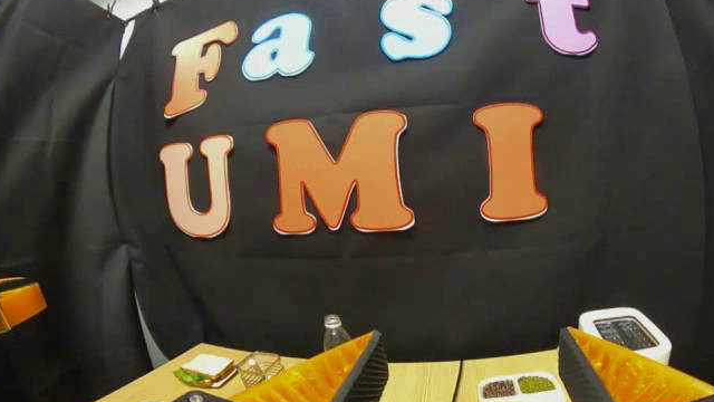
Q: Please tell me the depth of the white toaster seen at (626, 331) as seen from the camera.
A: Around 409mm.
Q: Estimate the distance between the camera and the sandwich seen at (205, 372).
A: Approximately 716mm.
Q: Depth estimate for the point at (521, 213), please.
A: Estimated at 761mm.
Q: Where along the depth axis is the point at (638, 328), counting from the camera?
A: About 401mm.
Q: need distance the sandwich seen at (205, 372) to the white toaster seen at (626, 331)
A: That's roughly 886mm.
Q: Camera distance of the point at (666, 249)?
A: 651mm.
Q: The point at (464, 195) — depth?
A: Around 795mm.
